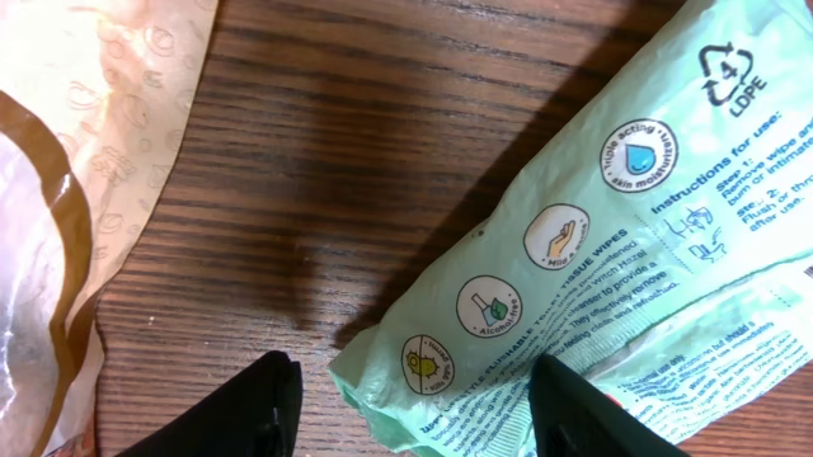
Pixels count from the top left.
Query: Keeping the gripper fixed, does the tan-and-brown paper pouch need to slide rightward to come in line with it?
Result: yes
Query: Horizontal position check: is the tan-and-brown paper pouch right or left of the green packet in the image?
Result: left
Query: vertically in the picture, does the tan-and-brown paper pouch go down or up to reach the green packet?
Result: down
